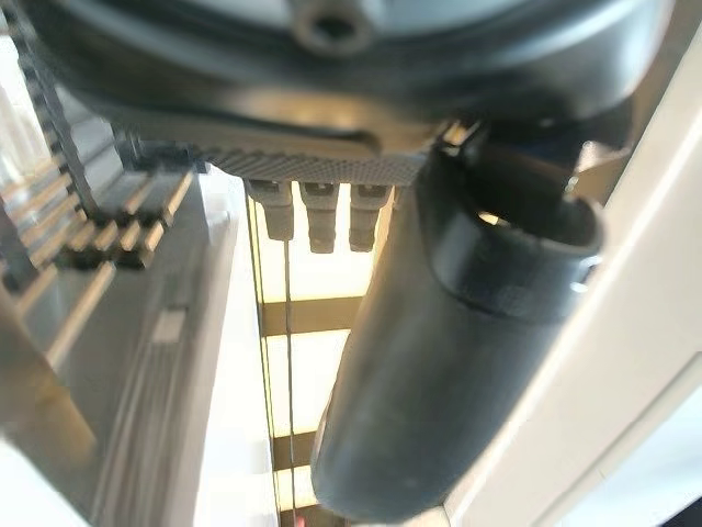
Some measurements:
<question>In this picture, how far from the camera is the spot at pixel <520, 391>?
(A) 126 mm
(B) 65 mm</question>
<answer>B</answer>
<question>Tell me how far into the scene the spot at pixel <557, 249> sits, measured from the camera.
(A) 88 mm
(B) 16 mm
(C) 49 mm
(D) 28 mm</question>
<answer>C</answer>
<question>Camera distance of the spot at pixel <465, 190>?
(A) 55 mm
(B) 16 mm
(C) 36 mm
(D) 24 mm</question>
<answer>A</answer>
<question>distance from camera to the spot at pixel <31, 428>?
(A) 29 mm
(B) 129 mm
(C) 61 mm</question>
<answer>B</answer>
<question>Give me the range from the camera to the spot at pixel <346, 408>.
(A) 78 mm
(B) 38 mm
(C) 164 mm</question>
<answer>A</answer>
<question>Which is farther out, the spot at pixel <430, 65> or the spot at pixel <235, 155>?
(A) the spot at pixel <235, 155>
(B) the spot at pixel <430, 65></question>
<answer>A</answer>
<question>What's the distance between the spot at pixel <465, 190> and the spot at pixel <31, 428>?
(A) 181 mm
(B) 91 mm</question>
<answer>A</answer>
